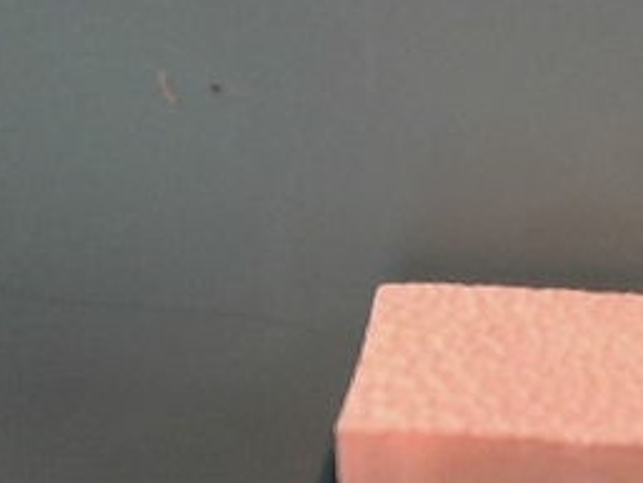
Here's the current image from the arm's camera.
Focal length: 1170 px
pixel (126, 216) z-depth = 0.190 m
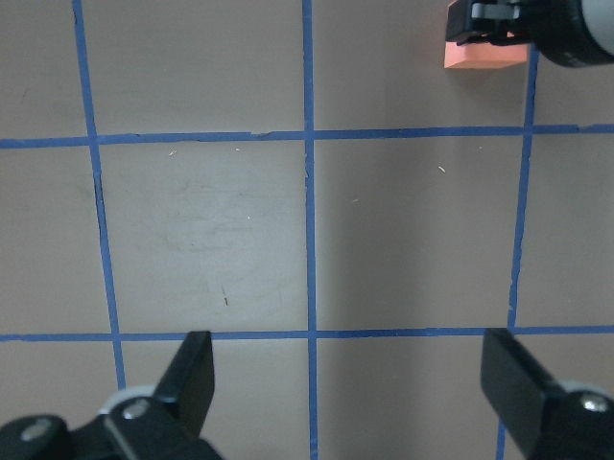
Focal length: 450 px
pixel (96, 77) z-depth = 0.482 m
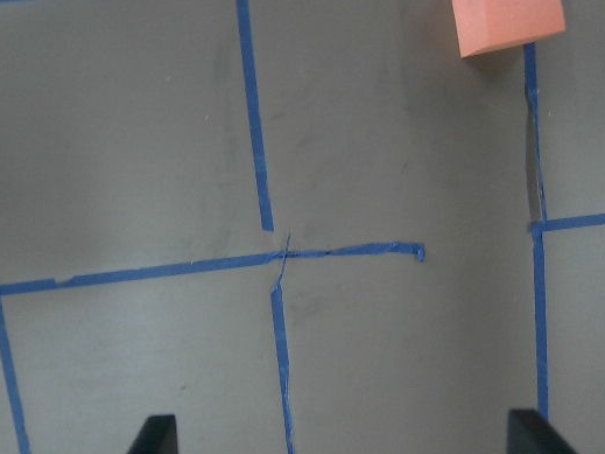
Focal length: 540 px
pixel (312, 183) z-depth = 0.466 m
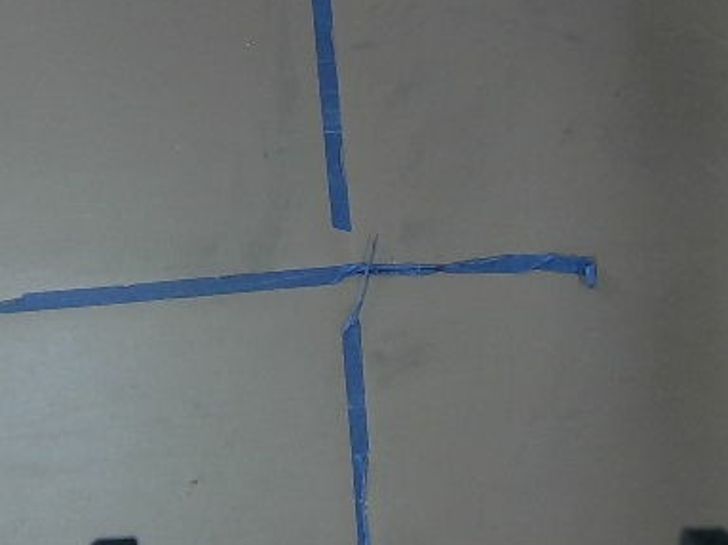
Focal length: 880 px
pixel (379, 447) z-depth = 0.494 m
